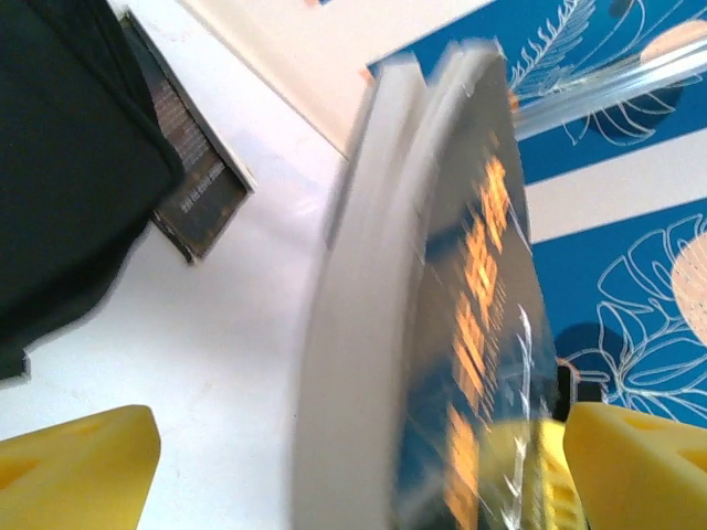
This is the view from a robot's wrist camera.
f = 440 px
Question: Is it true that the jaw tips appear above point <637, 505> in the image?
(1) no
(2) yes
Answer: 2

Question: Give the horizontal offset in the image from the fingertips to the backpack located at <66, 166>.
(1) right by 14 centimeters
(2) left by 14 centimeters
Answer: 2

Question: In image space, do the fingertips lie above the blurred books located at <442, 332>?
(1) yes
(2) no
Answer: 2

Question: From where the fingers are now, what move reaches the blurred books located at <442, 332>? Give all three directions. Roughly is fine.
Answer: right by 2 centimeters, up by 1 centimeter and forward by 1 centimeter

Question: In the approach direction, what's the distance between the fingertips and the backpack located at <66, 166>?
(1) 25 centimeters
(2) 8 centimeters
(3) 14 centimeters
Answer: 3

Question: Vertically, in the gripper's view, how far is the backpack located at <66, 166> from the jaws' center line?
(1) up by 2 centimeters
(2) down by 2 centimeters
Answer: 1

